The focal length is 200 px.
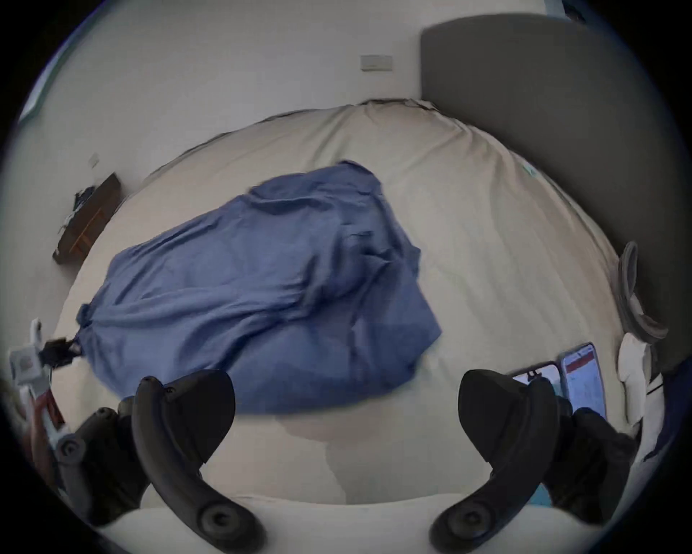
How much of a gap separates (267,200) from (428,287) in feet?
0.807

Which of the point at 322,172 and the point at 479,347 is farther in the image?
the point at 322,172

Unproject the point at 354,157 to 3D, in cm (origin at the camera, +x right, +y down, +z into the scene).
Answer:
(1.9, -25.1, 38.2)

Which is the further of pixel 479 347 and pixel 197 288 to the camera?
pixel 197 288

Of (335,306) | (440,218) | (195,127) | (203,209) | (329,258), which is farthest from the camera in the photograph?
(195,127)

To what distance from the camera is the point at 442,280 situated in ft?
0.639

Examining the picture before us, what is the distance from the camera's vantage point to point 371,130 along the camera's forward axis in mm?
500

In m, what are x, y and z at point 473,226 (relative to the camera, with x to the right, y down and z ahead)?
(0.169, -0.068, 0.234)

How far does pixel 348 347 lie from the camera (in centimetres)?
16.1

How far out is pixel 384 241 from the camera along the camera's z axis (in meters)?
0.223

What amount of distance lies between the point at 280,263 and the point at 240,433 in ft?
0.598

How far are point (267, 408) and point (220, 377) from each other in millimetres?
92

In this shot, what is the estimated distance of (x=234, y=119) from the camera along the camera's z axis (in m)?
0.855

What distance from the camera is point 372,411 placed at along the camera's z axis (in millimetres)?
135

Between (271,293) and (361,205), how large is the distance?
16.2 centimetres

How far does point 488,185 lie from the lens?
0.288m

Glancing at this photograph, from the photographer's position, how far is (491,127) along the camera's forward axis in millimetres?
446

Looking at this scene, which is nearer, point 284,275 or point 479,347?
point 479,347

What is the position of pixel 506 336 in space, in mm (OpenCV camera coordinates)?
(152, 56, 151)

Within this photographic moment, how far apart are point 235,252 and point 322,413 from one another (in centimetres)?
22.4

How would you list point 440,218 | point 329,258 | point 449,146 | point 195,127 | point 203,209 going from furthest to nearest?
point 195,127, point 449,146, point 203,209, point 440,218, point 329,258

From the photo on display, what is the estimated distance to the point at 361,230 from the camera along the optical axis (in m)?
0.235

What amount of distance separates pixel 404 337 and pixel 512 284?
144 millimetres
